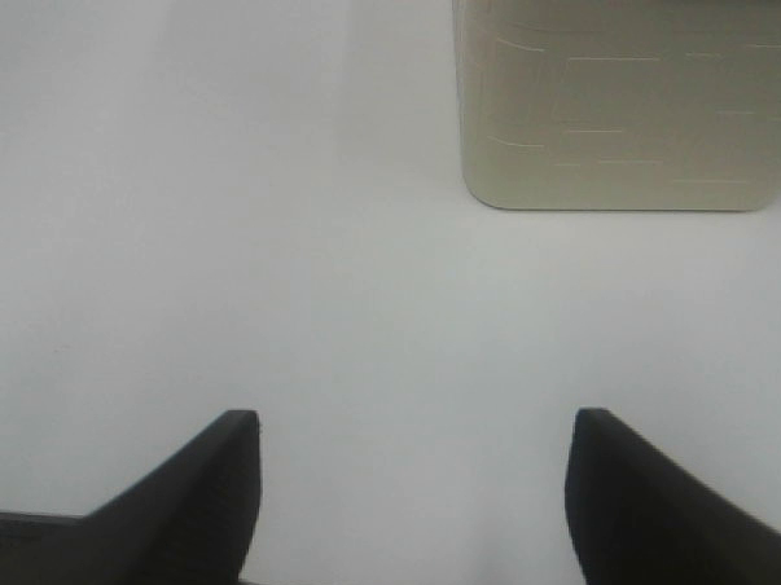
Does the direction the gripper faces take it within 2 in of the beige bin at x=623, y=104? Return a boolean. false
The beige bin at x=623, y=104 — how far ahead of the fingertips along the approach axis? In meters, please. 0.242
